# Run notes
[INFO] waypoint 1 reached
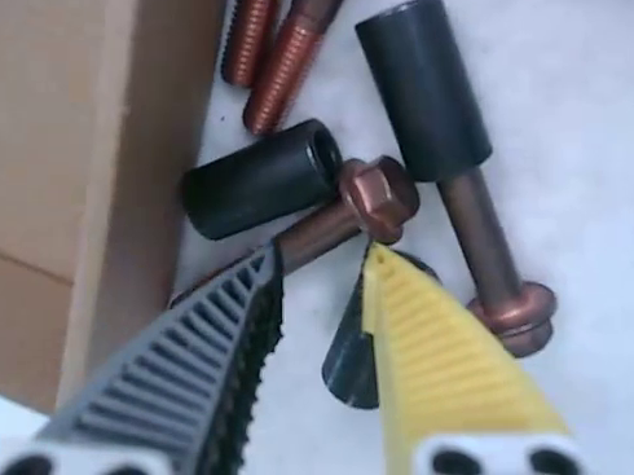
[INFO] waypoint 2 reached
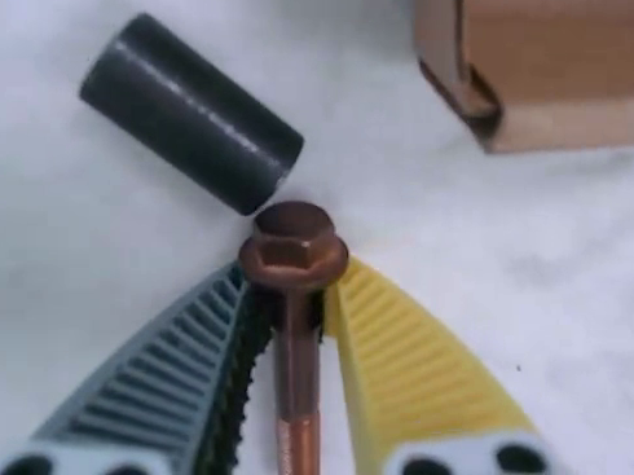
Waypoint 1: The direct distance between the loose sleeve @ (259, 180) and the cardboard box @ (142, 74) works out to four centimetres.
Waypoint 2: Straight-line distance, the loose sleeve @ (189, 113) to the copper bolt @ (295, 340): five centimetres.
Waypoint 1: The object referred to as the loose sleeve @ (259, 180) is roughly four centimetres long.
